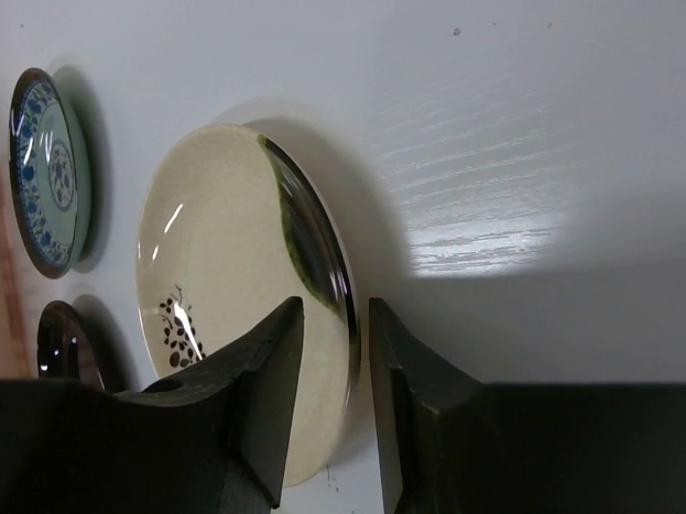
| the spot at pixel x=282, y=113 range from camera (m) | 0.17 |
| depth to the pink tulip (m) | Not in frame. |
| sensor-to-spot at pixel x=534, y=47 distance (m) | 0.11 |
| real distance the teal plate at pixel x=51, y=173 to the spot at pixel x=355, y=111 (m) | 0.31 |
